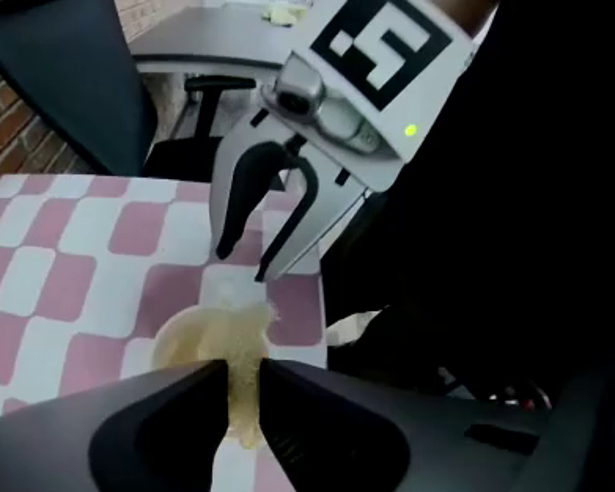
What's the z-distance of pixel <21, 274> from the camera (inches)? Looks like 6.2 in.
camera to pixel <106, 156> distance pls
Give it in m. Estimated at 0.346 m.
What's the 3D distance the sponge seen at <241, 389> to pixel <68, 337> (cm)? About 22.6 cm, straight-line.
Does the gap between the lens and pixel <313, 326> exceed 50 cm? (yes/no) No.
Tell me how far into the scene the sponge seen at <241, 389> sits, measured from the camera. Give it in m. It's 0.099 m away.
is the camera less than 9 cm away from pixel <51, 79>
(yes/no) No.
